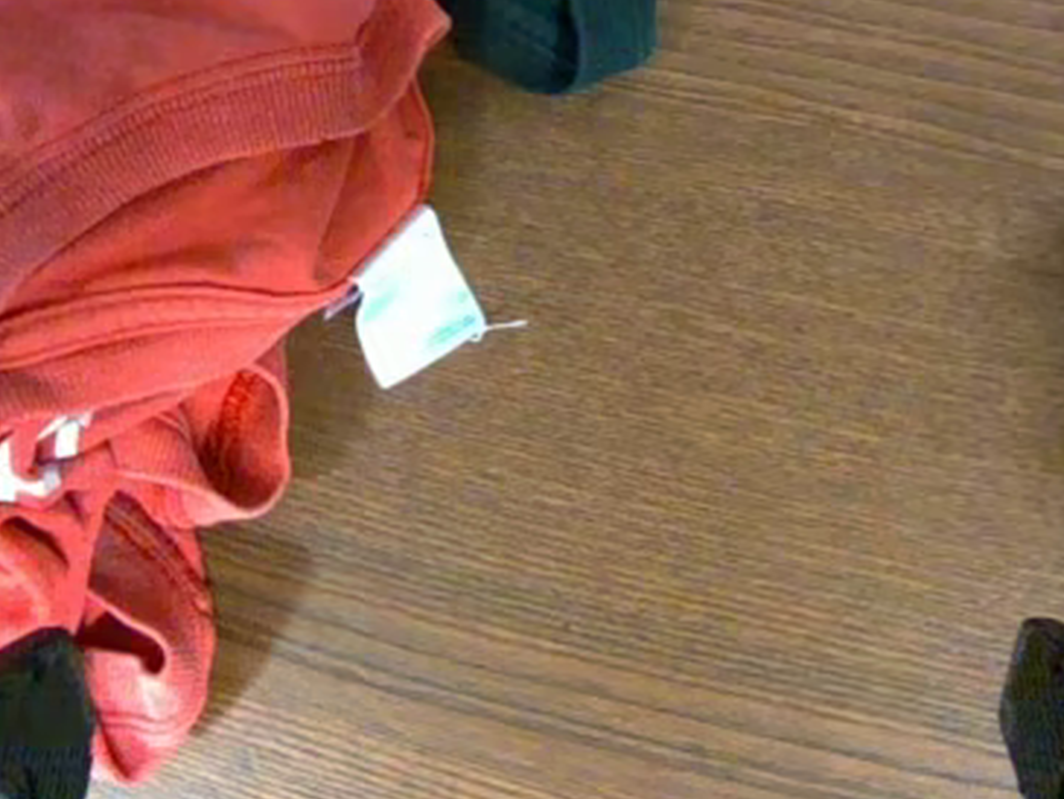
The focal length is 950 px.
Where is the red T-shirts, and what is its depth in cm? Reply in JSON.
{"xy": [1, 135], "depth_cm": 19.1}
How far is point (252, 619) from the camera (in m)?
0.24
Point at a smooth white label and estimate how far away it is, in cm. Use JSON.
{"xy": [412, 298], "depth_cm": 24.5}
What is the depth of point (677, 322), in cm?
23.8
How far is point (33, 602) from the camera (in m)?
0.20
